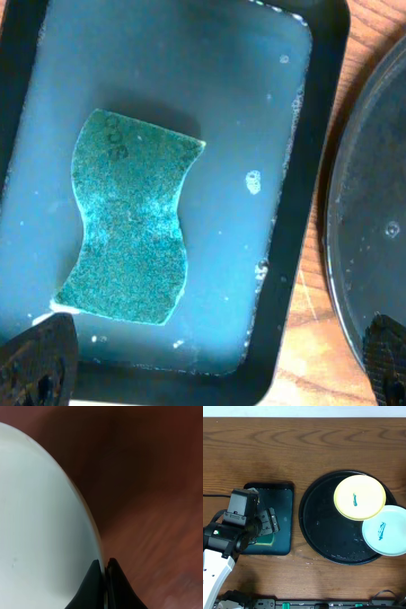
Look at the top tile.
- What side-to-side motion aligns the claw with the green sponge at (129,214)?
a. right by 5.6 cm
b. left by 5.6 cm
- b
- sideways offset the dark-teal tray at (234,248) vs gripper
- right by 1.0 cm
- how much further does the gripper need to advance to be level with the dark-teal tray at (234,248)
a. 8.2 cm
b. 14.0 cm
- b
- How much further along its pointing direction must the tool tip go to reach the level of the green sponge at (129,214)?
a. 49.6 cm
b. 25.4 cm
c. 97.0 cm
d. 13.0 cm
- d
